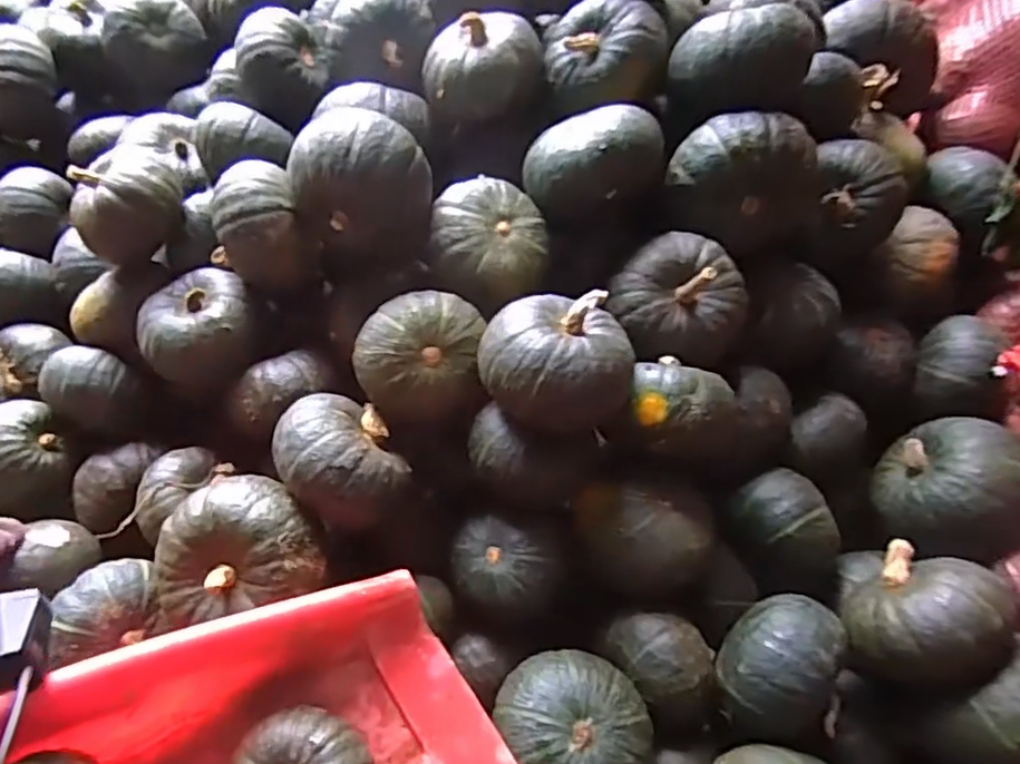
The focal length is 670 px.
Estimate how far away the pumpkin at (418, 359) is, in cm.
53.0
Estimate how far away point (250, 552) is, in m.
0.461
